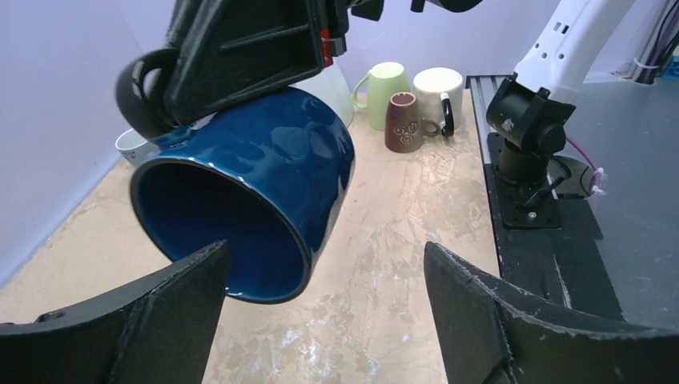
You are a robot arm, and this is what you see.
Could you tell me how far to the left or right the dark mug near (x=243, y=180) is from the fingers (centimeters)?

For the fingers to line up with the dark mug near (x=243, y=180), the hand should shift 2.9 centimeters left.

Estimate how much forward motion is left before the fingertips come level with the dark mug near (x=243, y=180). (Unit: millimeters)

Projected onto the approach axis, the distance from the fingertips to the dark mug near (x=243, y=180) comes to 7 millimeters.

